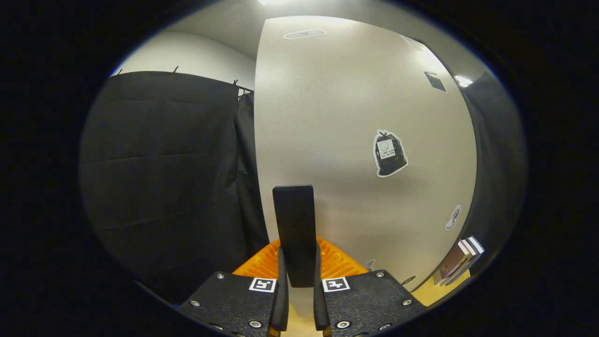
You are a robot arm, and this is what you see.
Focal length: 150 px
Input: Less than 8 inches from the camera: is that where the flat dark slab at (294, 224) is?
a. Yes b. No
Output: a
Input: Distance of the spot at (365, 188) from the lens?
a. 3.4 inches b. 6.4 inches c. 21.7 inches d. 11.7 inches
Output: b
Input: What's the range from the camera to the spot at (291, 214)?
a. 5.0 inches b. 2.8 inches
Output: a
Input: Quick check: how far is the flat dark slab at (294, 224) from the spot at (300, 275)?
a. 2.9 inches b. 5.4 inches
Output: a
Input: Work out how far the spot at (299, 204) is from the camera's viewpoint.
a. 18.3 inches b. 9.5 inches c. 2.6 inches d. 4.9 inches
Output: d
